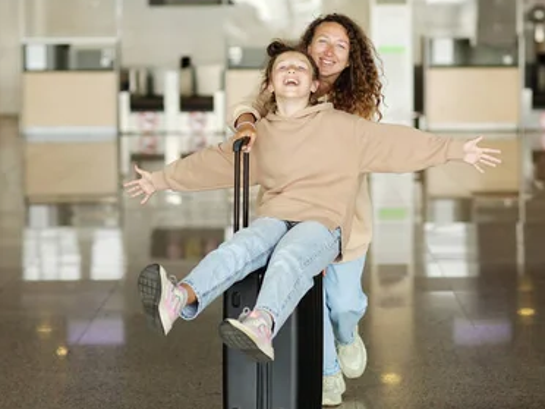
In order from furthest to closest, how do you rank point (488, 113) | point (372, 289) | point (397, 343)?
point (488, 113), point (372, 289), point (397, 343)

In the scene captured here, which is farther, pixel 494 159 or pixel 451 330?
pixel 451 330

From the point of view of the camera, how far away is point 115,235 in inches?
389

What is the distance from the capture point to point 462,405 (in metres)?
5.02

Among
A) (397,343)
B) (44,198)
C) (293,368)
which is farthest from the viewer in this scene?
(44,198)

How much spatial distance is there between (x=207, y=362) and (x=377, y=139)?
1611 mm

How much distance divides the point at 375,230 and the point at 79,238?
2.06 meters

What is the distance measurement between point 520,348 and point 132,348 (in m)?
1.65

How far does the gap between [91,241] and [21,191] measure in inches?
140

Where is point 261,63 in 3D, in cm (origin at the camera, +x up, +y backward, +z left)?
(228, -2305, 18)

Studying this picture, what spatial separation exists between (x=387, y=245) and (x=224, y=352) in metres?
5.03

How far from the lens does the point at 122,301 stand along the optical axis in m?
7.24

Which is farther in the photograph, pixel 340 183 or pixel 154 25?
pixel 154 25

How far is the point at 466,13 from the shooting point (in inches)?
961

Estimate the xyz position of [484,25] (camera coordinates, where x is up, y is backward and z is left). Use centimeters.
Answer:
(302, -2403, -358)

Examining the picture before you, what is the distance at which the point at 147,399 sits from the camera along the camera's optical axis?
5158mm

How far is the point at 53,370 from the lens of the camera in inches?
223

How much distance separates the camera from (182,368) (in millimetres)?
5665

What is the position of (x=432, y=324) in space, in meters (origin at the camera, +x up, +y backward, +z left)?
(-0.55, -6.54, -0.74)

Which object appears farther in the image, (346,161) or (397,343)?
(397,343)

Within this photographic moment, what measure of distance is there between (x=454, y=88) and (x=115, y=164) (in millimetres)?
7283

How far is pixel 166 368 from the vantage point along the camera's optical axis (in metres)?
5.67

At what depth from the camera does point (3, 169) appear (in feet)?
51.0
